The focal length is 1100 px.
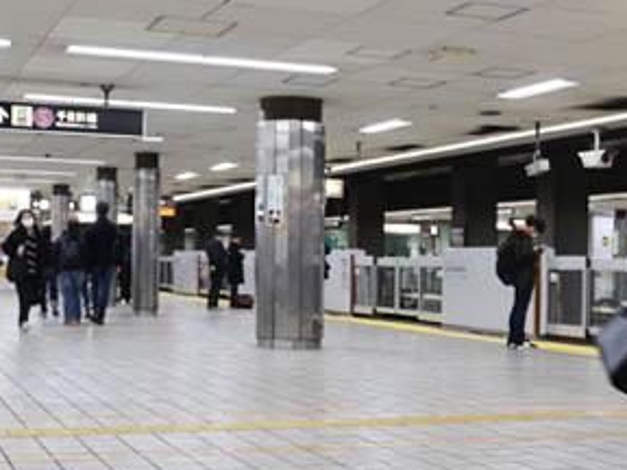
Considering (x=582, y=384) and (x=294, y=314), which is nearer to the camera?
(x=582, y=384)

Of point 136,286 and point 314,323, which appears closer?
point 314,323

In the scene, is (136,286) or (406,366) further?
(136,286)

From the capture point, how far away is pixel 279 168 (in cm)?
1487

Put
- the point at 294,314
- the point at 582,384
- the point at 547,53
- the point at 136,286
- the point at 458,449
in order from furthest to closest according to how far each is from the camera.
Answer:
the point at 136,286
the point at 294,314
the point at 547,53
the point at 582,384
the point at 458,449

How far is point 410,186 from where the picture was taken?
29740mm

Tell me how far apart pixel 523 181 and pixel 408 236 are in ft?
61.5

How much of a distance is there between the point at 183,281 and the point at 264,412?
90.0ft

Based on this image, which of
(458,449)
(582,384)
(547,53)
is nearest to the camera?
(458,449)

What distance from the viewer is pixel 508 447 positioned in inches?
262

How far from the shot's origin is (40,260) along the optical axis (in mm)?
17524

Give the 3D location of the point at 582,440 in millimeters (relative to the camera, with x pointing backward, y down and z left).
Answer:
(-6887, 1308, -1709)

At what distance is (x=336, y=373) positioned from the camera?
11060 millimetres

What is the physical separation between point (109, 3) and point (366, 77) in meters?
4.39

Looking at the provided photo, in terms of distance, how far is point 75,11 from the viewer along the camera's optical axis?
1039cm

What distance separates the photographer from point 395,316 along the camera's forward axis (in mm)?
21811

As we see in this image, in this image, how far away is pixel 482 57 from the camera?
12.4 meters

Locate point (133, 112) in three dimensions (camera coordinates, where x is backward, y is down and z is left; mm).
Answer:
(-14277, -1567, 2289)

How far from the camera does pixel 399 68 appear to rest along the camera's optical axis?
13035 mm

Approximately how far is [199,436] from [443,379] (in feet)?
13.3

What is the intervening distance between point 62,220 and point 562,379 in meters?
26.0

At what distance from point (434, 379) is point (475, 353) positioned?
3.17m

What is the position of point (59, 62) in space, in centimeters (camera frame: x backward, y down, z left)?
(-1304, -201, 294)
